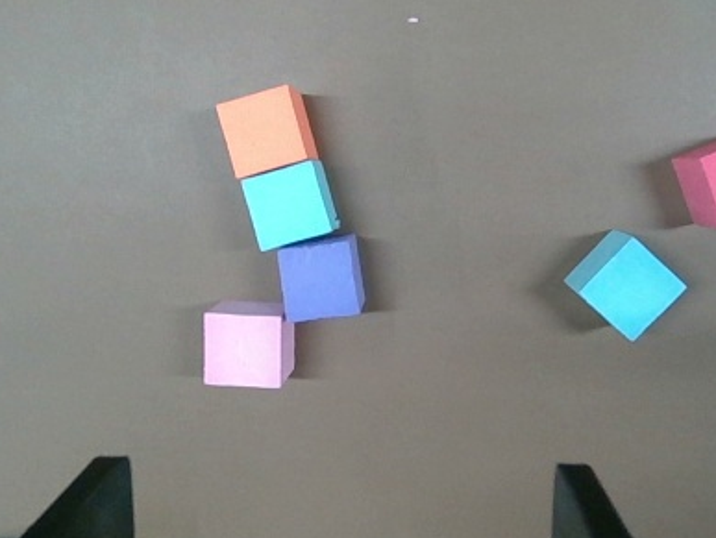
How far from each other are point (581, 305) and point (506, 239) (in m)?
0.088

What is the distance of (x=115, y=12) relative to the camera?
613 millimetres

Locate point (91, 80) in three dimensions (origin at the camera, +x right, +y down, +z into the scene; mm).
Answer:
(-231, -164, 623)

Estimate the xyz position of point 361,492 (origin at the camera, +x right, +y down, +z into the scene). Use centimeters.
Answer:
(0.4, 20.1, 65.8)

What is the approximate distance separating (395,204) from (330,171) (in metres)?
0.063

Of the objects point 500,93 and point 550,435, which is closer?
point 500,93

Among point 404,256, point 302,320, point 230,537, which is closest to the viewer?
point 302,320

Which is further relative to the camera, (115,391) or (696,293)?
(115,391)

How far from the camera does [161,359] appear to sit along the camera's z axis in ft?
2.149

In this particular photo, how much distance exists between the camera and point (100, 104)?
0.626 m

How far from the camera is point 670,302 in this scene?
553 mm

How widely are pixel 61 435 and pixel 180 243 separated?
211 millimetres

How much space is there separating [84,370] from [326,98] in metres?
0.328

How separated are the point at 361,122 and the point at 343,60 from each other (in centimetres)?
5.6

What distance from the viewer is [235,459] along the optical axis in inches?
26.10

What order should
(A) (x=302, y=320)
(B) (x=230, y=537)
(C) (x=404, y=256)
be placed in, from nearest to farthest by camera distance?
(A) (x=302, y=320)
(C) (x=404, y=256)
(B) (x=230, y=537)

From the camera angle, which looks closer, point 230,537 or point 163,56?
point 163,56

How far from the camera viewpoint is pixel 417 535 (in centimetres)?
65.9

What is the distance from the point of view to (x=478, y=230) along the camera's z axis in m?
0.616

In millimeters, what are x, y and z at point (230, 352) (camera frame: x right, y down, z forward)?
(-103, 67, 588)

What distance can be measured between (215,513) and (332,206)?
0.307 meters

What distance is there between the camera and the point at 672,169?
59.6cm

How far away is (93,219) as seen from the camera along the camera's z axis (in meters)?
0.641
